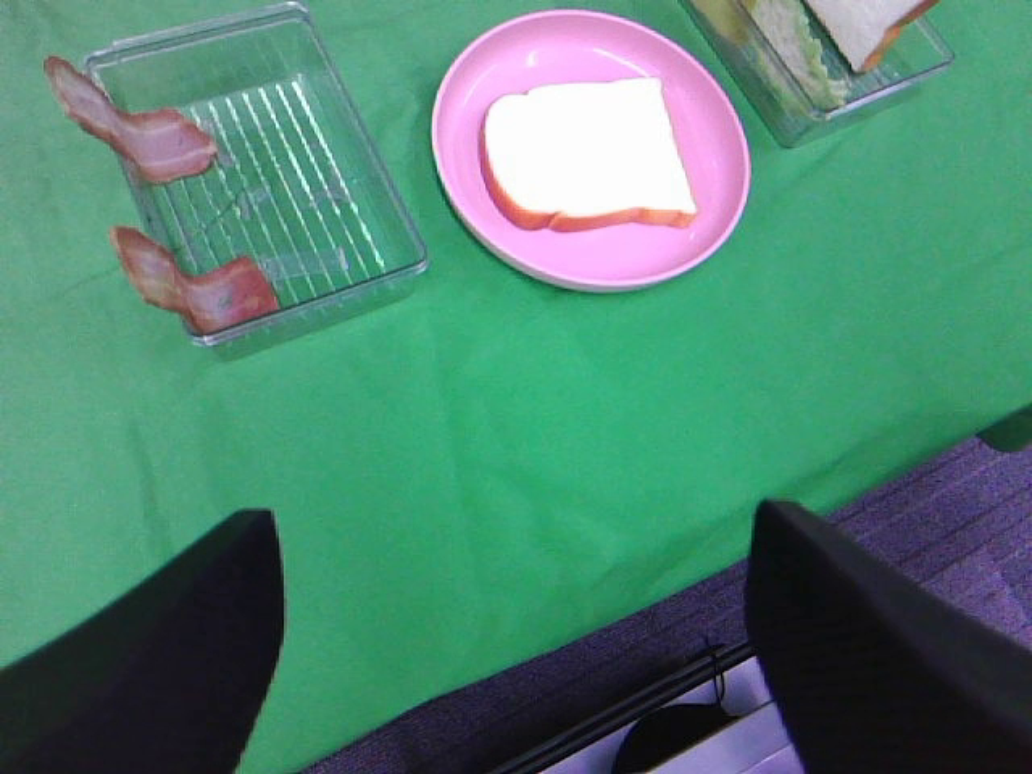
Prompt: How much is the width of the bread slice near <578, 157>?
Options: 60.8 centimetres | 28.2 centimetres | 131.2 centimetres | 13.1 centimetres
Response: 13.1 centimetres

